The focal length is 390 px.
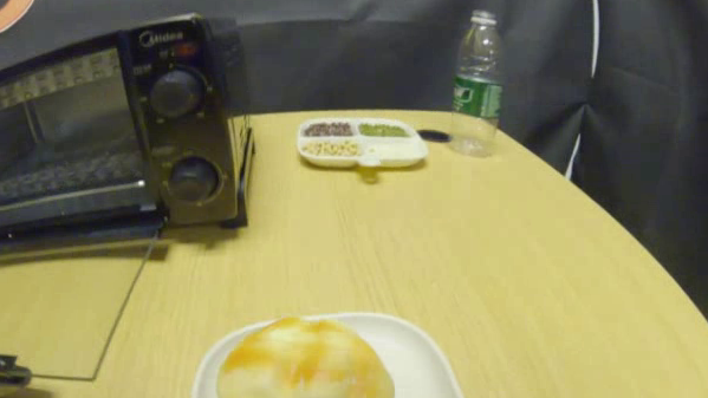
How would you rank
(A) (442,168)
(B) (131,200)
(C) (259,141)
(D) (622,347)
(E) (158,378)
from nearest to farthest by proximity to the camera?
(E) (158,378), (D) (622,347), (B) (131,200), (A) (442,168), (C) (259,141)

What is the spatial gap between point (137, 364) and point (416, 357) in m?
0.172

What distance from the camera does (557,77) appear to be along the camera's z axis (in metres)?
0.814

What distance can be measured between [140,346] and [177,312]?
0.039m

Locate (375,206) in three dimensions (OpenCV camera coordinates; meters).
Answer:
(0.020, 0.007, 0.361)

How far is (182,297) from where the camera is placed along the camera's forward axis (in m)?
0.240

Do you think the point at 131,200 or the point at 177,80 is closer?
the point at 177,80

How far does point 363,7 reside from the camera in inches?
29.24

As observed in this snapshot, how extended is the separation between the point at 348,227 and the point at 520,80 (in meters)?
0.739

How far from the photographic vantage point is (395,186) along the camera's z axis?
40.1 centimetres

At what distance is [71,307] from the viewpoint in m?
0.217

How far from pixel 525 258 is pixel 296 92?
650mm

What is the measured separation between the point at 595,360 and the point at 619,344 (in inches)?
1.42

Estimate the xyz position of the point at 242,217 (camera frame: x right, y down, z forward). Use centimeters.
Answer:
(-9.5, 1.7, 31.9)

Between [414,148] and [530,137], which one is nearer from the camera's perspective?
[414,148]

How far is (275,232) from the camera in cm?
31.7

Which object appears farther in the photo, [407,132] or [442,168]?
[407,132]

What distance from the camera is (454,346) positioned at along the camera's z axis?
0.213m

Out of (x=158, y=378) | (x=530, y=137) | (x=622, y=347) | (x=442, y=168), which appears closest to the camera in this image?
(x=158, y=378)

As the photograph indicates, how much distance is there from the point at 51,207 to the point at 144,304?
15.2 cm

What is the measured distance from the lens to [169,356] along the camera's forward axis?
0.192 m

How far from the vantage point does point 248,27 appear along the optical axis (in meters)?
0.722

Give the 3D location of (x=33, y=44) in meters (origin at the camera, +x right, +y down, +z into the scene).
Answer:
(-0.671, -0.459, 0.551)
